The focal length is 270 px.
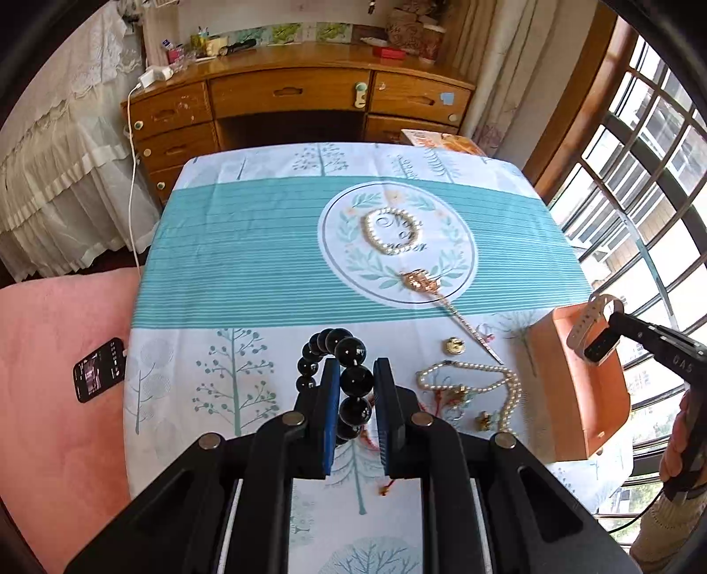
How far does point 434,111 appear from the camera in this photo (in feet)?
2.346

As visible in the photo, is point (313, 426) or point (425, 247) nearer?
point (313, 426)

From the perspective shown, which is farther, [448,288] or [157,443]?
[448,288]

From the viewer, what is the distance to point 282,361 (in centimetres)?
24.0

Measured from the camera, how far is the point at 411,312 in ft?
0.907

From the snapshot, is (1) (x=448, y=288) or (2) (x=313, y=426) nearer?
(2) (x=313, y=426)

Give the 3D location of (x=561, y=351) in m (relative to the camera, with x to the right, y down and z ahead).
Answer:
(0.223, 0.055, 0.222)

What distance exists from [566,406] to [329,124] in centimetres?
93.3

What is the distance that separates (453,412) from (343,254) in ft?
0.668

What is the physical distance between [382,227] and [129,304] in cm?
46.5

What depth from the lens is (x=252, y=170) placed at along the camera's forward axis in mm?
366

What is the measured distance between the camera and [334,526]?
0.173m

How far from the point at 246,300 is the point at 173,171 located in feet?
2.969

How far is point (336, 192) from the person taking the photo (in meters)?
0.353

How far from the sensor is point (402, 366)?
249mm

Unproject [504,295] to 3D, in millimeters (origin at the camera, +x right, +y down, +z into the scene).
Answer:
(189, -6, 300)

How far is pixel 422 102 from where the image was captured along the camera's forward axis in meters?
0.685

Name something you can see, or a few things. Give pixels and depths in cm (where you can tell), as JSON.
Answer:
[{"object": "hairpin", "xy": [423, 285], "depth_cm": 28.7}, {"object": "varnished wooden desk", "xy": [291, 95], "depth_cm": 63.7}, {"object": "pearl bracelet", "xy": [391, 232]}]
